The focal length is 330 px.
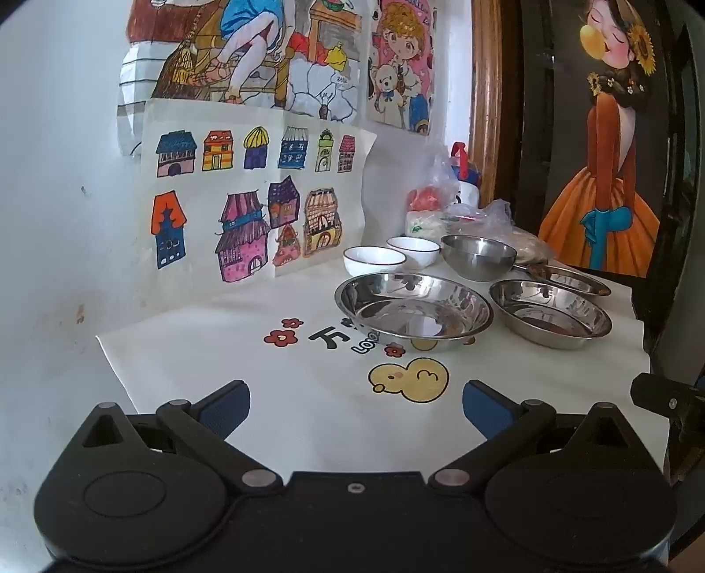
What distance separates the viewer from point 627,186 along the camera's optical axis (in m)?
0.82

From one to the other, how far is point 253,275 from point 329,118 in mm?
272

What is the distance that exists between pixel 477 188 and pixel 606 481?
2.596ft

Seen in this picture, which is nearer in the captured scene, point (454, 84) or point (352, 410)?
point (352, 410)

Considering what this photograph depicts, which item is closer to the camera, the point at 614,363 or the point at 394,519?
the point at 394,519

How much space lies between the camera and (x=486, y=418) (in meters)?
0.11

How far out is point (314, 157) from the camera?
461 millimetres

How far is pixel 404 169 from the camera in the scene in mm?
655

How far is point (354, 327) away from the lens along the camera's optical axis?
37.9 cm

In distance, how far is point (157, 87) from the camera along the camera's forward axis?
24.9 centimetres

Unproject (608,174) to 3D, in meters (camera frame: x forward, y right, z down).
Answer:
(0.815, 0.870, -0.447)

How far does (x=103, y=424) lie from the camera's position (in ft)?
0.23

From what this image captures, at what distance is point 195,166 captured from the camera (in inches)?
12.78

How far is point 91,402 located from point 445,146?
866 mm

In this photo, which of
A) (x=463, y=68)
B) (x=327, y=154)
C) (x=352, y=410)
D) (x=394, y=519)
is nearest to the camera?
(x=394, y=519)

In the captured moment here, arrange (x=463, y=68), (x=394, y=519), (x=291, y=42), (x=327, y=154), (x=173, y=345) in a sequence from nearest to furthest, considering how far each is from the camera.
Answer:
(x=394, y=519)
(x=173, y=345)
(x=291, y=42)
(x=327, y=154)
(x=463, y=68)

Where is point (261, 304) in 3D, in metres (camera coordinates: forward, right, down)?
(0.416, -0.122, -0.001)

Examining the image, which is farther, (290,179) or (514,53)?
(514,53)

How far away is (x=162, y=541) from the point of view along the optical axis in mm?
37

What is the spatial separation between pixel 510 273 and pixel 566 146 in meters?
0.62

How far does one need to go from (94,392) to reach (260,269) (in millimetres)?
280

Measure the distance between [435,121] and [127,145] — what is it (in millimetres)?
681

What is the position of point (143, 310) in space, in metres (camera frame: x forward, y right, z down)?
(0.325, -0.244, 0.007)
